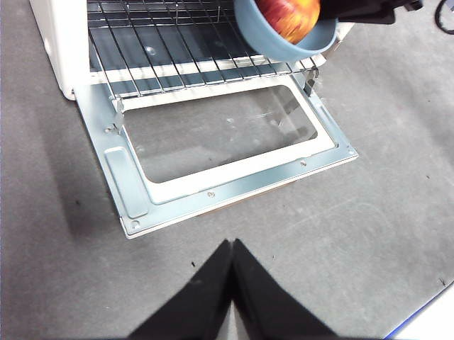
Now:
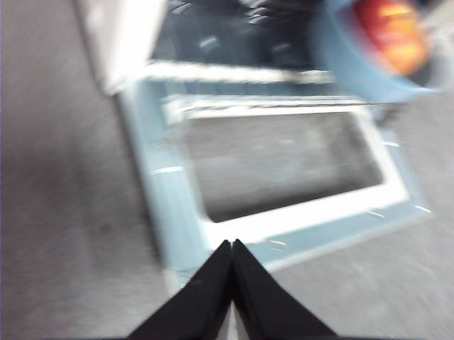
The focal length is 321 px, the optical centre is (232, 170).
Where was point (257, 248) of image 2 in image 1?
[195, 198]
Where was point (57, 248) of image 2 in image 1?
[42, 220]
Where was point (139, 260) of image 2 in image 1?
[106, 222]
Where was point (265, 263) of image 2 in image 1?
[200, 207]
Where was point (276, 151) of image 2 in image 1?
[218, 128]
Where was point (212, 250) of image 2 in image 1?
[155, 202]
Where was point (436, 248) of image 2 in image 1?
[377, 187]
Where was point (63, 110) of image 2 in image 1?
[34, 122]
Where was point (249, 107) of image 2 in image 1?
[180, 94]
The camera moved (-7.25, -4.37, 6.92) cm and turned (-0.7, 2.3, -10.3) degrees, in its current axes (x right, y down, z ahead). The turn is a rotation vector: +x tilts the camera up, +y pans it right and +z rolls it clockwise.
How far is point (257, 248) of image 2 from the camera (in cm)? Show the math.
In image 1: (195, 198)
Lens distortion: small
With the camera's turn undone = (195, 198) rotated by (0.7, -2.3, 10.3) degrees = (178, 186)
Disparity in x = 178 − 257 = -79 px
Pixels from centre = 178 − 232 = -54 px
Depth = (focal length × move right − pixels from centre × move ahead) / disparity = (321 × (-7.25) − (-54) × 6.92) / (-79) = (-2327.25 − (-373.68)) / (-79) = -1953.57 / (-79) = 24.7 cm
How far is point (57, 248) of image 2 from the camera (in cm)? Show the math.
In image 1: (42, 220)
Lens distortion: small
With the camera's turn undone = (42, 220) rotated by (0.7, -2.3, 10.3) degrees = (19, 180)
Disparity in y = 180 − 248 = -68 px
Pixels from centre = 180 − 170 = 10 px
Depth = (focal length × move down − pixels from centre × move ahead) / disparity = (321 × (-4.37) − 10 × 6.92) / (-68) = (-1402.77 − 69.2) / (-68) = -1471.97 / (-68) = 21.6 cm
